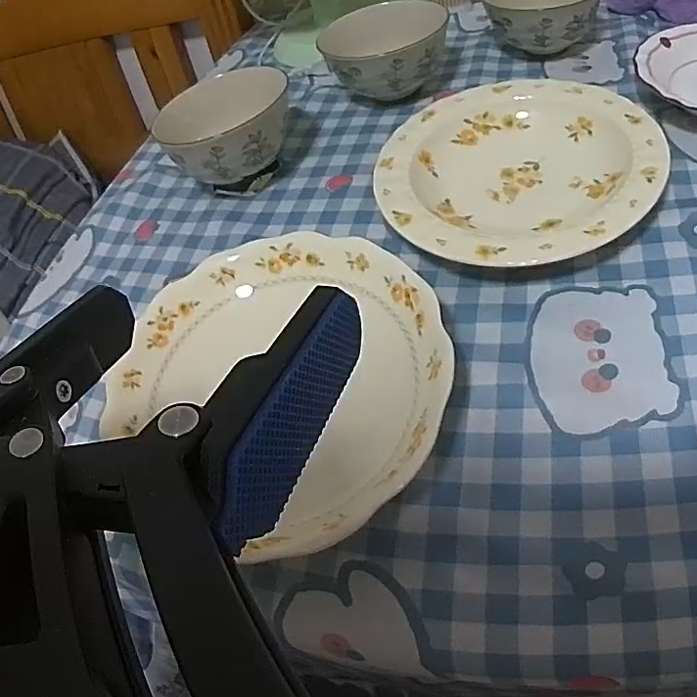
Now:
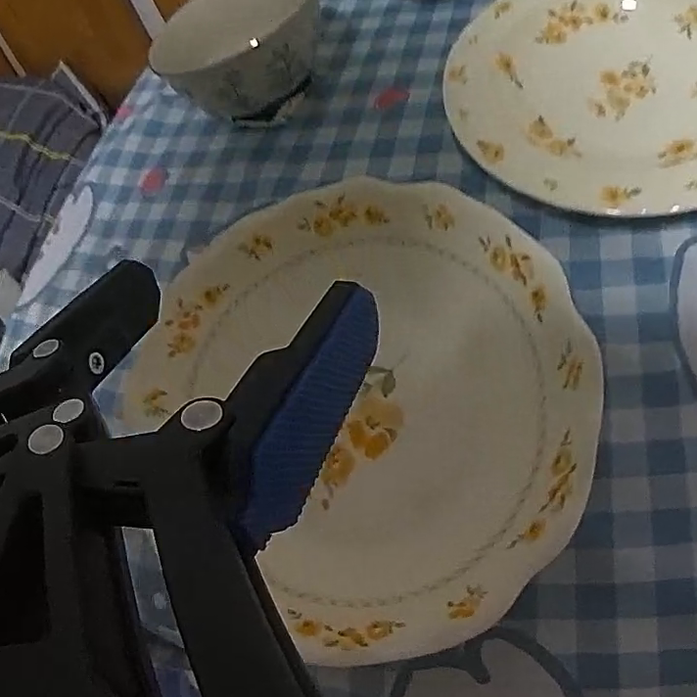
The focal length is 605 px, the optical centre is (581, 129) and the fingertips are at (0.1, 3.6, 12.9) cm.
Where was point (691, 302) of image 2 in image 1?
[542, 335]
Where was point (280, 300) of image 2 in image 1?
[238, 317]
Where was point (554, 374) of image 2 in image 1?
[424, 370]
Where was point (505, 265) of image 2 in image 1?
[400, 297]
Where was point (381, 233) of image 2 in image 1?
[316, 272]
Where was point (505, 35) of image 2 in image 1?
[428, 136]
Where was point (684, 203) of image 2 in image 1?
[537, 259]
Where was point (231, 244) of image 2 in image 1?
[203, 273]
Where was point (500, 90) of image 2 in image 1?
[418, 177]
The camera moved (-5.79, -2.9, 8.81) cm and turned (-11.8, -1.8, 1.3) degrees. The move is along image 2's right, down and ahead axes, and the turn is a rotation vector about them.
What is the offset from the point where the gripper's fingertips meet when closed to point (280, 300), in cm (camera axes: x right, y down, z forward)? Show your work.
In image 1: (238, 317)
Lens distortion: too large to triangulate
Estimated depth ~ 25.6 cm
Right of the camera ~ -14.4 cm
Down from the camera ~ 8.2 cm
Offset = (right, down, depth) - fingertips = (-14.4, 8.2, 25.6) - (0.1, 3.6, 12.9) = (-14.5, 4.6, 12.7) cm
Between the fingers? no
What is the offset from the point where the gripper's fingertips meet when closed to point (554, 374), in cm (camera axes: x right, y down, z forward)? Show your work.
In image 1: (424, 370)
Lens distortion: too large to triangulate
Estimated depth ~ 21.6 cm
Right of the camera ~ -1.0 cm
Down from the camera ~ 9.3 cm
Offset = (right, down, depth) - fingertips = (-1.0, 9.3, 21.6) - (0.1, 3.6, 12.9) = (-1.1, 5.7, 8.7) cm
Between the fingers? no
